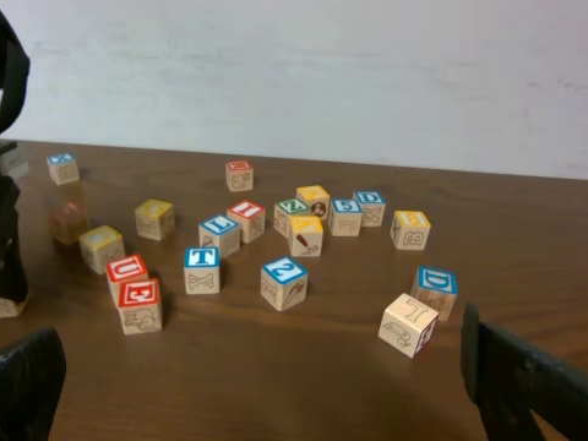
If a detector's box slid from the pale block at (412, 226) onto the cube at (202, 257) by mistake, did it slide left or right?
1) left
2) right
-> 1
A person stands across from the camera looking straight at it. To that person, is the cube at (202, 257) on the right or left side of the pale block at (412, 226)?
1) left
2) right
-> 2
